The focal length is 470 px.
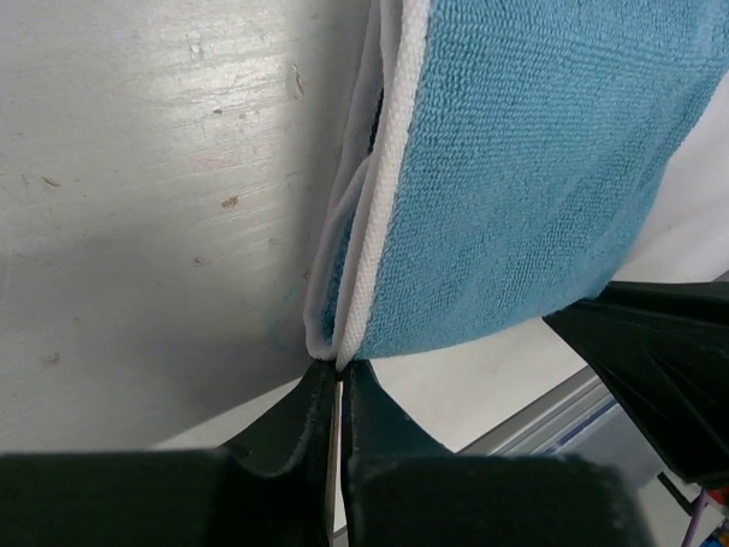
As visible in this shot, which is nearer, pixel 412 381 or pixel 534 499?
pixel 534 499

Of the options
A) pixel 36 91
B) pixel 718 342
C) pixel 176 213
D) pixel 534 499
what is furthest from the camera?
pixel 718 342

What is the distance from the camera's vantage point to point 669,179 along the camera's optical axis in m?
0.22

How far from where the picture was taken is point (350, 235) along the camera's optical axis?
0.374 feet

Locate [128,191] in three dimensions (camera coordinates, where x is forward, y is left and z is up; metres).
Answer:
(0.090, 0.045, 0.016)

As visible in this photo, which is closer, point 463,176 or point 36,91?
point 36,91

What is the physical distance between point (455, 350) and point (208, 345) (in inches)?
4.26

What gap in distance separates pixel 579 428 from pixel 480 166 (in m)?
0.32

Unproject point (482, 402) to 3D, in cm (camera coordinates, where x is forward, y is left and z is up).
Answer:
(24.1, -6.1, -6.7)

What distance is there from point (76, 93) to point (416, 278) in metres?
0.08

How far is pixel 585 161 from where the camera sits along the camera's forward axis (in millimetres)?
134

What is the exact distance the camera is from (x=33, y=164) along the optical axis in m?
0.08

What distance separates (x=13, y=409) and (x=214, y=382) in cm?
4.4

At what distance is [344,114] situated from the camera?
107mm

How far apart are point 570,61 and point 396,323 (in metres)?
0.08

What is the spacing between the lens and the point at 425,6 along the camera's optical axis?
0.08 metres

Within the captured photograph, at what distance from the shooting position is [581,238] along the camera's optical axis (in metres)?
0.16

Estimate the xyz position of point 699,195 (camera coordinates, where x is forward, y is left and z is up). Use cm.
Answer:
(25.5, -18.6, 4.3)

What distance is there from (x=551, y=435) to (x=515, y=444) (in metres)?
0.05

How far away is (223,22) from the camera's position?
0.08m

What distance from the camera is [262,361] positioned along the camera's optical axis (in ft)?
0.44

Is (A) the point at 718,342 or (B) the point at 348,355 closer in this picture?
(B) the point at 348,355

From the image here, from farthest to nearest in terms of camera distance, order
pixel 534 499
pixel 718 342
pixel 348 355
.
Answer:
pixel 718 342, pixel 348 355, pixel 534 499
